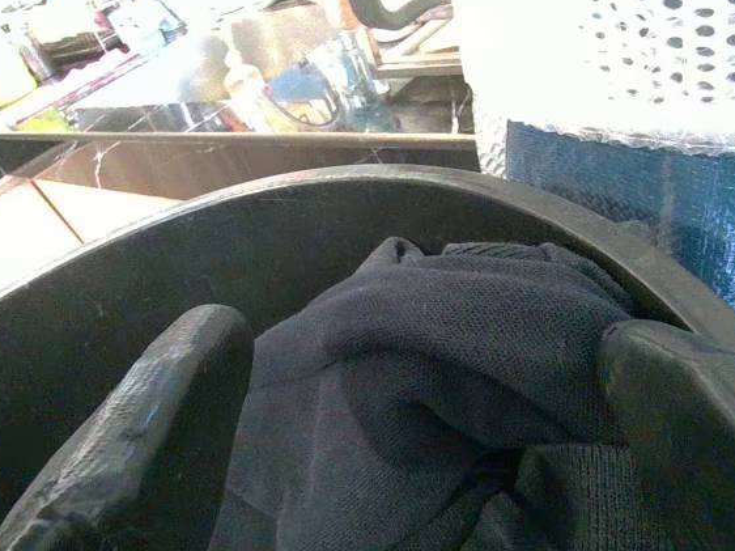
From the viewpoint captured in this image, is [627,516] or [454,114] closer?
[627,516]

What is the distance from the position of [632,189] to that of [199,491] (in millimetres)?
197

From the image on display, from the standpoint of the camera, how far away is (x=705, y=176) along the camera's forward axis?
182 millimetres

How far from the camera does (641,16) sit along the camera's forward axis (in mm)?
155

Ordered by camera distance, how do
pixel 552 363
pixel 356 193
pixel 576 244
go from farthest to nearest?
pixel 356 193
pixel 576 244
pixel 552 363

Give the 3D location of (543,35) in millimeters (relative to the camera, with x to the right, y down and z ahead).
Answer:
(60, -82, 181)

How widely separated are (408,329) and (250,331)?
34 millimetres

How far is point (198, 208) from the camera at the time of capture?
23.5 centimetres

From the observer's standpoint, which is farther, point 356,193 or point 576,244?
point 356,193

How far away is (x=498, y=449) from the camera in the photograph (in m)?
0.115

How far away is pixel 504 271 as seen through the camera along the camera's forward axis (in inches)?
4.42

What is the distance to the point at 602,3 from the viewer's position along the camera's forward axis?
160 millimetres

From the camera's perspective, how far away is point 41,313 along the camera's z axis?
0.241 metres

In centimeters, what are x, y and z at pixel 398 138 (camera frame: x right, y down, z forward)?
(2.5, -11.1, 43.5)

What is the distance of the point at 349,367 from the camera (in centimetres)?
13.0

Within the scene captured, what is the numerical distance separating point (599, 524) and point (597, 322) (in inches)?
1.39

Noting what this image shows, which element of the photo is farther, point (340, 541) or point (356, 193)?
point (356, 193)

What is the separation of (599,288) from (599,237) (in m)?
0.022

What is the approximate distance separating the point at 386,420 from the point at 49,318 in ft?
0.635

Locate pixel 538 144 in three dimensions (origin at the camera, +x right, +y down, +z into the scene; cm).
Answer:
(7.3, -5.6, 22.7)

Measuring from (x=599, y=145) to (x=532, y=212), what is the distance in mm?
79

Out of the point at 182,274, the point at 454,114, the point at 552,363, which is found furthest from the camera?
the point at 454,114

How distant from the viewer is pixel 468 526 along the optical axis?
0.111 metres
